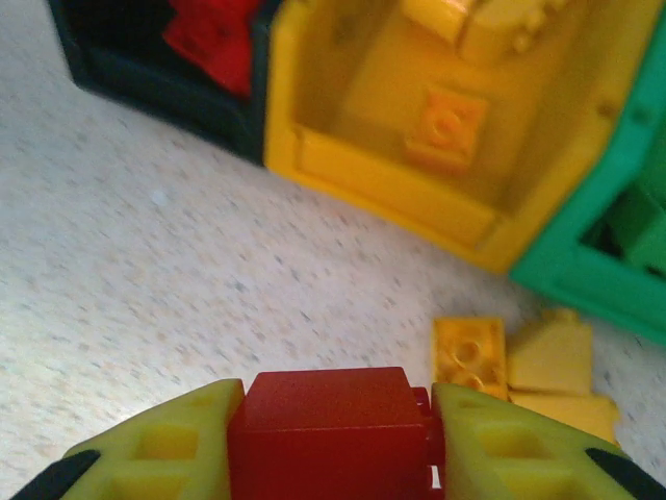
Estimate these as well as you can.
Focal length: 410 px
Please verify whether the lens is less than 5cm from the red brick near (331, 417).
No
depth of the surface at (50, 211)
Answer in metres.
0.242m
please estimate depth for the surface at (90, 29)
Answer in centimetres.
20.3cm
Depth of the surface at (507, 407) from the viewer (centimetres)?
7.6cm
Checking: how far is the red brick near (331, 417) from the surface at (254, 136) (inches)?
5.6in
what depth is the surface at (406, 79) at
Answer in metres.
0.221m
